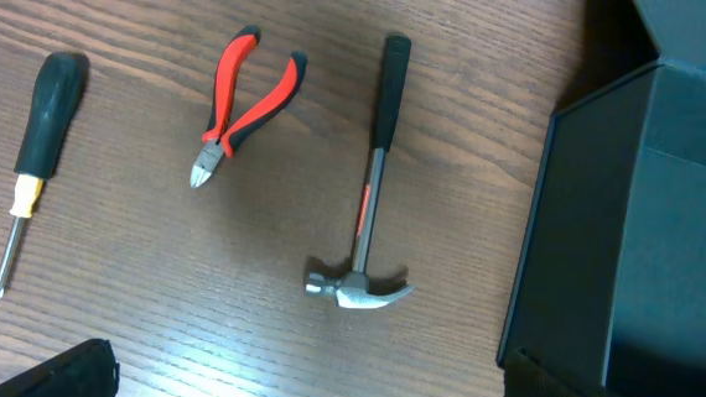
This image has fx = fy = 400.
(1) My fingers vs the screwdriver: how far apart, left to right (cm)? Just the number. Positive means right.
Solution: -14.8
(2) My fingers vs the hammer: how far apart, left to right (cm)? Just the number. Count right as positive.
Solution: +2.2
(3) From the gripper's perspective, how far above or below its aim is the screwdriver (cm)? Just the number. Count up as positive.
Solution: +4.3
